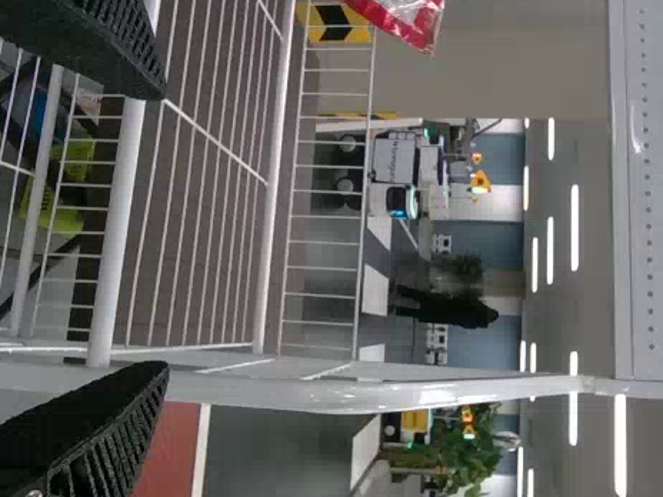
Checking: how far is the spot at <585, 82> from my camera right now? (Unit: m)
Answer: 1.93 m
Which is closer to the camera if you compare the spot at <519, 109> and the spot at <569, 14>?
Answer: The spot at <569, 14>
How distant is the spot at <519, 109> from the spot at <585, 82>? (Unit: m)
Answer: 0.33 m
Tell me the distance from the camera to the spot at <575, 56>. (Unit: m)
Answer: 1.75 m
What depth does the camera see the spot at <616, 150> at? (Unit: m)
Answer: 0.52 m
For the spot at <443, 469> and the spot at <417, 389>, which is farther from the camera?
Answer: The spot at <443, 469>
